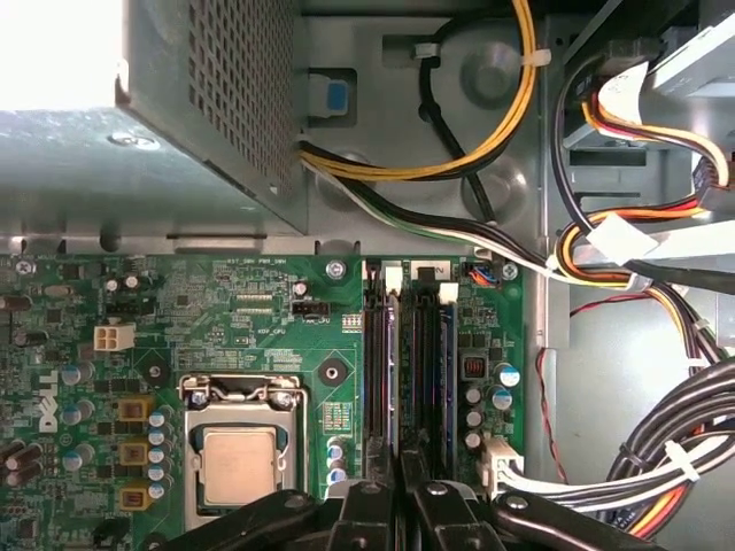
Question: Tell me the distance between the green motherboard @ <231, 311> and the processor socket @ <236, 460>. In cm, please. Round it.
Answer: Roughly 6 cm in a straight line.

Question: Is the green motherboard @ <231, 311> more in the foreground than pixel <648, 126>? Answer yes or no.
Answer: no

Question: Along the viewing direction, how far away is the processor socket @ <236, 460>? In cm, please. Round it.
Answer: 19 cm, roughly.

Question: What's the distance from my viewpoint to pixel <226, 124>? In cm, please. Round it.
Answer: Roughly 9 cm from the viewpoint.

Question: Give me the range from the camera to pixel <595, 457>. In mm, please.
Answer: 205 mm from the camera.

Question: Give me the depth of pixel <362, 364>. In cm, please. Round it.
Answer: About 19 cm.

